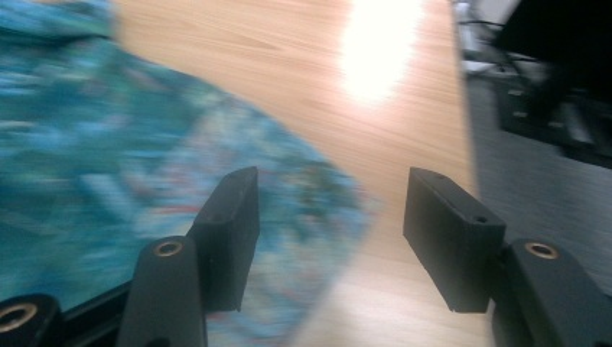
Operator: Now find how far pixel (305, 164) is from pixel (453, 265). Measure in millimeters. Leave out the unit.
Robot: 114
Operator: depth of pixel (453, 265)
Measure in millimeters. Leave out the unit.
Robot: 75
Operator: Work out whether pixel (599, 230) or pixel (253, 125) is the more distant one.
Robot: pixel (599, 230)
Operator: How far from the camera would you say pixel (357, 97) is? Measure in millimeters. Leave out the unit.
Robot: 231
